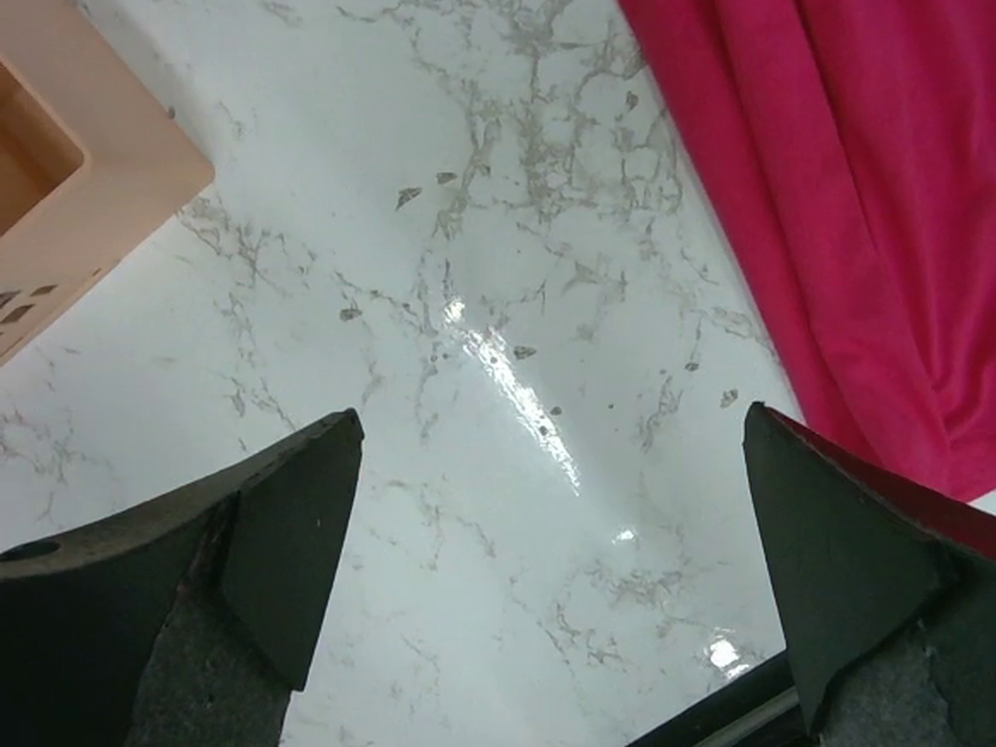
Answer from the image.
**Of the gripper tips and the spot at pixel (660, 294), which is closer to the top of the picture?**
the spot at pixel (660, 294)

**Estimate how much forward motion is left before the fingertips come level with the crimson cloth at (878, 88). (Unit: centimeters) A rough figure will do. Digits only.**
19

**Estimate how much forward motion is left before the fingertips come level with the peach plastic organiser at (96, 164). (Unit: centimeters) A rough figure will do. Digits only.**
11

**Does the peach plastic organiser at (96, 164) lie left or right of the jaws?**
left

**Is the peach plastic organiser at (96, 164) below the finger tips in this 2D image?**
no

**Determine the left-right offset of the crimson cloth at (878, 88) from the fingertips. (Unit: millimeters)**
right 143

